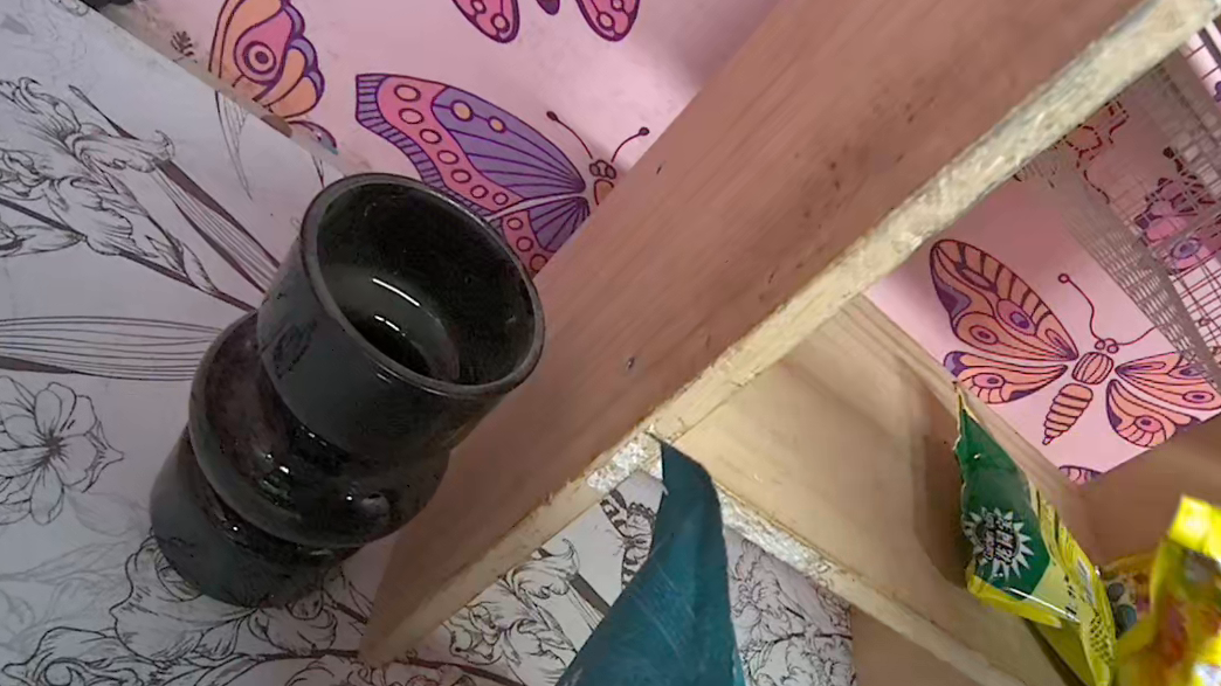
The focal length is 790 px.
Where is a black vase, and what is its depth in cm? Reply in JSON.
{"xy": [299, 478], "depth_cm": 29.2}
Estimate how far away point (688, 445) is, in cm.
26.8
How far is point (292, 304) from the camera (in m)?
0.25
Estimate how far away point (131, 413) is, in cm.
36.2
